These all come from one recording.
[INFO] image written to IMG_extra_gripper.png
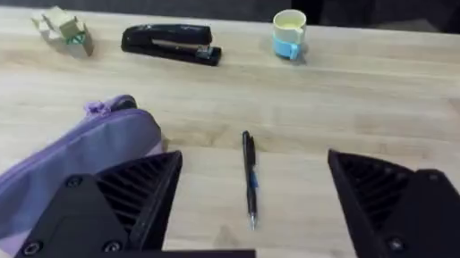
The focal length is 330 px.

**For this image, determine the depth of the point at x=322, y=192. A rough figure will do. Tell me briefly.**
I'd estimate 43 cm.

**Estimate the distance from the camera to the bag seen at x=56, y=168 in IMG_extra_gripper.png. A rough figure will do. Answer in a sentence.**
The camera is 37 cm from the bag seen at x=56, y=168 in IMG_extra_gripper.png.

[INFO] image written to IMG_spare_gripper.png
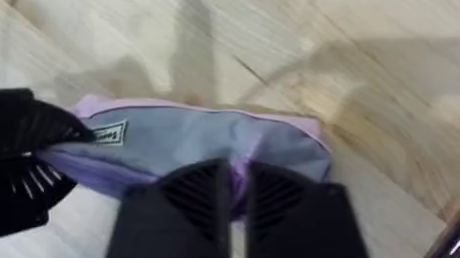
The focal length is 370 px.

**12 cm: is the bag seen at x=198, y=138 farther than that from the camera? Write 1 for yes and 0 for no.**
1

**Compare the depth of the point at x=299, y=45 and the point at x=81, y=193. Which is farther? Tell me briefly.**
The point at x=81, y=193 is the farther one.

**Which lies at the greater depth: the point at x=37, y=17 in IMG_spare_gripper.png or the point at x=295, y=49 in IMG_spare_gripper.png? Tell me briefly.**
The point at x=37, y=17 in IMG_spare_gripper.png sits farther back.

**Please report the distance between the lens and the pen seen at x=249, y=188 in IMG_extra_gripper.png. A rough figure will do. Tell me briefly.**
43 cm from the camera.

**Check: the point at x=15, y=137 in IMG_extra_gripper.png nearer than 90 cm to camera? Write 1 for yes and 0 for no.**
1

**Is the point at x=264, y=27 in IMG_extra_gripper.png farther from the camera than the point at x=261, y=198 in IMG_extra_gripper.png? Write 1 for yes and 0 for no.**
1

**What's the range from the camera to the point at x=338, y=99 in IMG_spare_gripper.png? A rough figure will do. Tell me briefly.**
The point at x=338, y=99 in IMG_spare_gripper.png sits about 28 cm away.

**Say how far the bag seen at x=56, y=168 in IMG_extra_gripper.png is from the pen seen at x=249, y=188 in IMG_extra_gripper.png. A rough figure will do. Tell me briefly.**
About 23 cm, straight-line.

